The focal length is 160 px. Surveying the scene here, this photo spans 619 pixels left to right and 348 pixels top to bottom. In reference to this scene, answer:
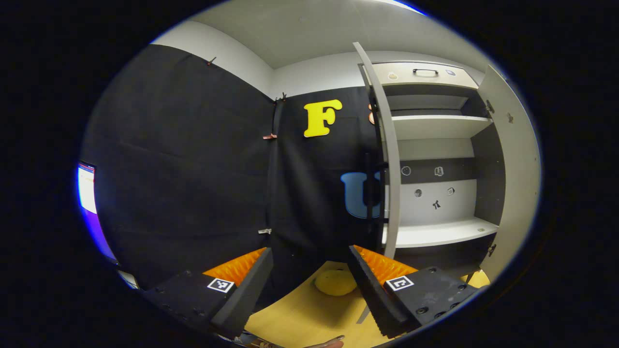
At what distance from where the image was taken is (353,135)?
3.388 ft

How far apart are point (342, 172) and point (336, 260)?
74.2 cm

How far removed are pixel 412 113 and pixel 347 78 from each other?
3.947ft

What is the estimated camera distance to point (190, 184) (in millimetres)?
529

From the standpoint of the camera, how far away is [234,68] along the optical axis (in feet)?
4.207

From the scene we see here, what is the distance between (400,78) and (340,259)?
127.4 centimetres

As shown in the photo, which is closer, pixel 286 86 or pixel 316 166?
pixel 316 166

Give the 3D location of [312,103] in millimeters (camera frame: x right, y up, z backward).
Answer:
(33, 690, -1169)

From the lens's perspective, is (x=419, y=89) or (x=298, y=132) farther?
(x=298, y=132)

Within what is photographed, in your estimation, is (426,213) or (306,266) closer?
(426,213)

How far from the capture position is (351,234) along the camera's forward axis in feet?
3.181

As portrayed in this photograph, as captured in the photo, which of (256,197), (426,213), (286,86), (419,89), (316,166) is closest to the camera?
(419,89)

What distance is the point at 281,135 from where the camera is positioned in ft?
3.771

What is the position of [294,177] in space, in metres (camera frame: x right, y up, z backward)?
(-0.099, -0.017, -1.087)

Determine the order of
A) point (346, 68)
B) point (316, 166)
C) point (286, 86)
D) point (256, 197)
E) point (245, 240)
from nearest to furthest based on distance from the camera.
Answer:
point (245, 240)
point (256, 197)
point (316, 166)
point (346, 68)
point (286, 86)

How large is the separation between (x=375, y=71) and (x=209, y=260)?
121.4 cm

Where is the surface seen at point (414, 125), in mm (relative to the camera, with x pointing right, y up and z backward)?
(392, 210, -444)

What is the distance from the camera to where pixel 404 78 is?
1.287 ft

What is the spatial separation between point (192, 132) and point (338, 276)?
1055mm

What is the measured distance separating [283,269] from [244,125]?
47.99 inches

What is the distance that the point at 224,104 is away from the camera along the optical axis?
70.5cm

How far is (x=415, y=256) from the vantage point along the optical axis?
0.519 metres

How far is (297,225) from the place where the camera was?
1.080 metres
